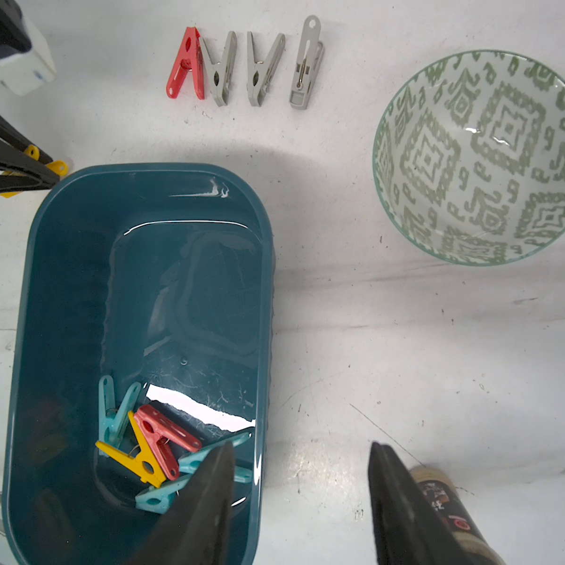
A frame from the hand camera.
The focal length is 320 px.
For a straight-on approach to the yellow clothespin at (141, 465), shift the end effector 12 cm to the left and 14 cm down.
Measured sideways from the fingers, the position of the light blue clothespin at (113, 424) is 15 cm to the left.
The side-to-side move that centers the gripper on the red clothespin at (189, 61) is 10 cm to the left.
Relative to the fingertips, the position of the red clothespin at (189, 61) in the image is higher.
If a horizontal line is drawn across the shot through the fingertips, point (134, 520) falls below it.
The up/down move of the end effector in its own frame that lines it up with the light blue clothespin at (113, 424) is 12 cm down.
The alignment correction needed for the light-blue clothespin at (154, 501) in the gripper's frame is 11 cm to the left and 16 cm down.
